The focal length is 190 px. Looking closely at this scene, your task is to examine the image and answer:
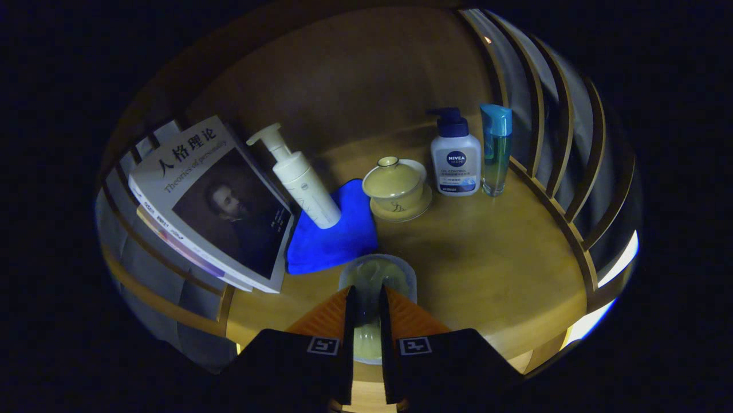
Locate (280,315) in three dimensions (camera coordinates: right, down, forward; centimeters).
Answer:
(-12.5, 16.0, 20.1)

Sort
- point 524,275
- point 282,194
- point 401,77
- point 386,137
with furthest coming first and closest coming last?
point 282,194
point 386,137
point 401,77
point 524,275

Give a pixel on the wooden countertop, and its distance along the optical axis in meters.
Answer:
(487,270), 0.165 meters

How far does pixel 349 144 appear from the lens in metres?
0.275

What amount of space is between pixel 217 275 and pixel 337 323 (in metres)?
0.239

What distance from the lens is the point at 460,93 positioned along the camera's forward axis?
0.196 m

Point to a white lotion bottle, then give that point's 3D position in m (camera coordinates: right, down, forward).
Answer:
(456, 158), at (0.099, -0.075, 0.194)

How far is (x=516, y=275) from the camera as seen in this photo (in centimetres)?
14.5

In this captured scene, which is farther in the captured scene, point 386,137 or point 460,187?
point 386,137

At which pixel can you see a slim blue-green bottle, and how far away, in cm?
[495,149], 16.6 cm

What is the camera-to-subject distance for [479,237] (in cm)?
19.5

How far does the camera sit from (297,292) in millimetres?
222

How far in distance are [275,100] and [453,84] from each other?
0.264 m

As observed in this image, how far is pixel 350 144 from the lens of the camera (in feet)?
0.901

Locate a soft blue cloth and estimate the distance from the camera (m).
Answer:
(335, 235), 0.242 m

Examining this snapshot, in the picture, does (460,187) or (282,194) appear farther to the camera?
(282,194)

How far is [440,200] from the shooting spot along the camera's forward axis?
0.839ft

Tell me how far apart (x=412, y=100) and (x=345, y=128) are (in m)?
0.110

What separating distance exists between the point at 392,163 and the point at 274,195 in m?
0.194

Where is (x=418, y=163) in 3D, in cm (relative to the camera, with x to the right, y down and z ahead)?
(6.4, -7.8, 24.0)

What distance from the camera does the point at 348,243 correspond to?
23.1 centimetres

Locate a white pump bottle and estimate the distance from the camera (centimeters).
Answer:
(298,178), 20.7 centimeters
